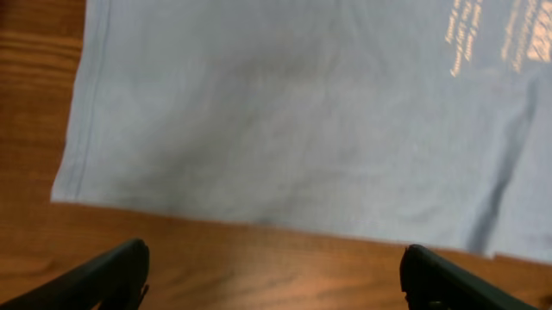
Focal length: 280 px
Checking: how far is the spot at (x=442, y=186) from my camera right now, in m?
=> about 0.220 metres
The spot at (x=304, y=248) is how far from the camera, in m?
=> about 0.220 metres
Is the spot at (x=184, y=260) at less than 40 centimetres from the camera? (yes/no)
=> yes
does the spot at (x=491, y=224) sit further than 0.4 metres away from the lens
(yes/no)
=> no
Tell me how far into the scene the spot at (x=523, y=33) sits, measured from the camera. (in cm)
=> about 20.8 centimetres
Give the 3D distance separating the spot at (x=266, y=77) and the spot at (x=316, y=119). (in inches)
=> about 1.8 inches
